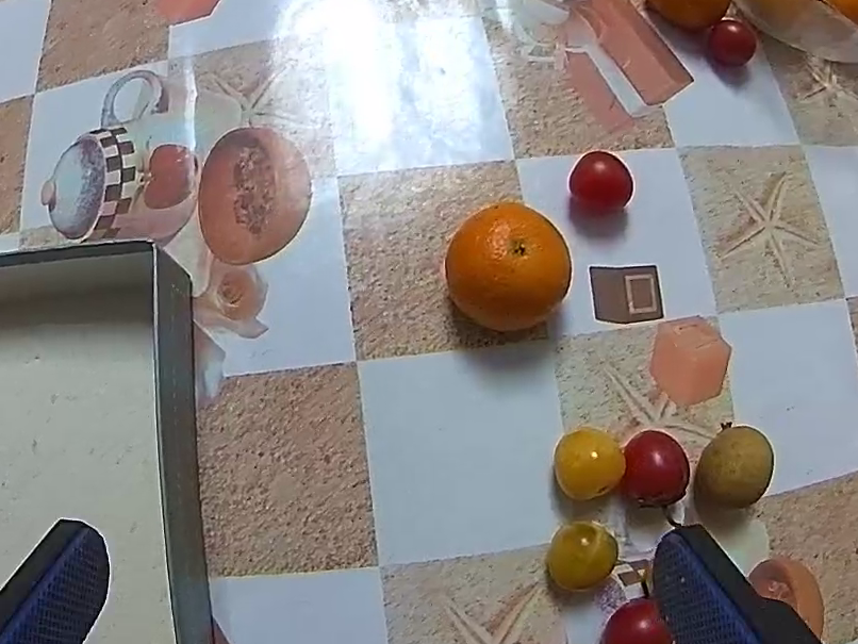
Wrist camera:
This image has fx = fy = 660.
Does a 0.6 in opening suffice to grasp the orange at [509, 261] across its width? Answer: No
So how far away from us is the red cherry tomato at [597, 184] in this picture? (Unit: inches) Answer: I'd estimate 8.1 in.
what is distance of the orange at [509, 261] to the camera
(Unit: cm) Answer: Approximately 18.5 cm.
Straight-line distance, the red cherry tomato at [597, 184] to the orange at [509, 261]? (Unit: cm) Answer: approx 5.0 cm
